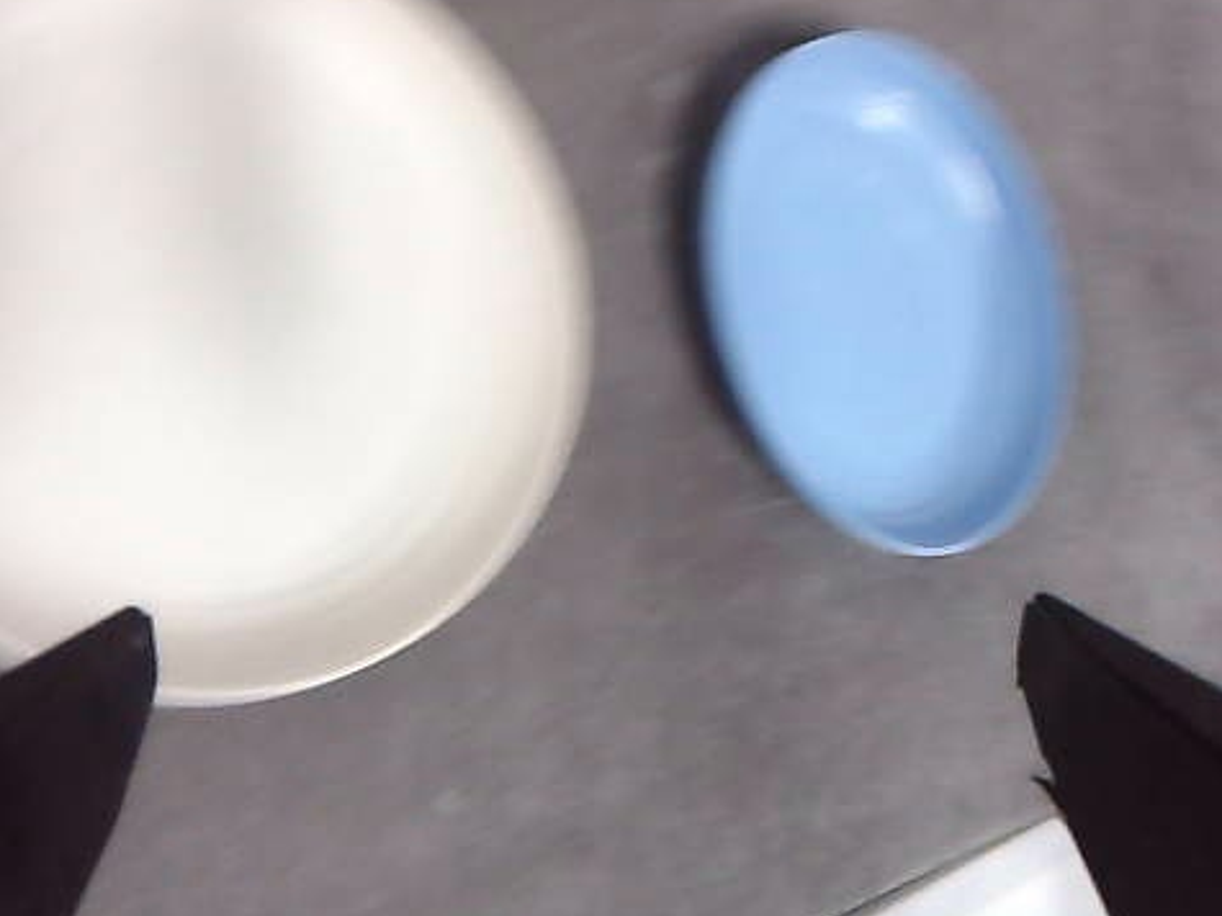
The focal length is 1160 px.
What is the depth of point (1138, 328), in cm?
58.7
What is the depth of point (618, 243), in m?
0.394
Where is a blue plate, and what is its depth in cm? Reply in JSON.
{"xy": [888, 286], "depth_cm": 46.5}
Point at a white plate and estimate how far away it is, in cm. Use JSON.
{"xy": [165, 276], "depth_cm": 30.4}
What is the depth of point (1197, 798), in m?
0.091
